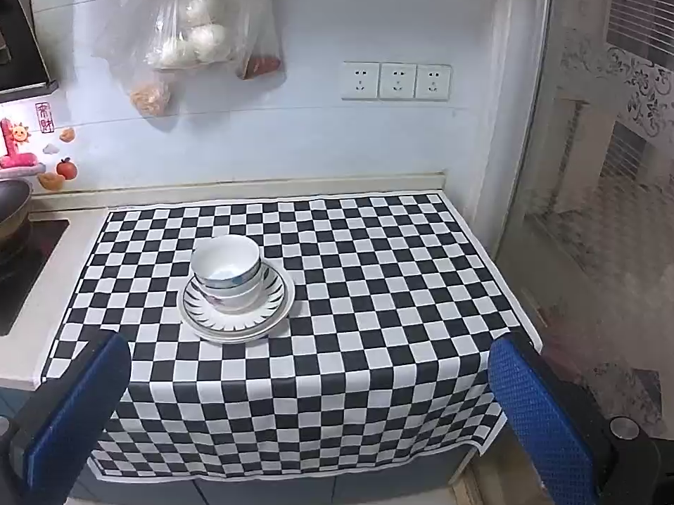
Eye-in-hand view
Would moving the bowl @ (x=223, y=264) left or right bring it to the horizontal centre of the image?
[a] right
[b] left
a
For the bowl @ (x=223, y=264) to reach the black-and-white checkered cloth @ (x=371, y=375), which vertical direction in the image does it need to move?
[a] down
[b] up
a
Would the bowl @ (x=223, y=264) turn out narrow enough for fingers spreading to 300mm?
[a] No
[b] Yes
b
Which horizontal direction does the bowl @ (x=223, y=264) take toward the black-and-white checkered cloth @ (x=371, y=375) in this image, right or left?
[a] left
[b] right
b
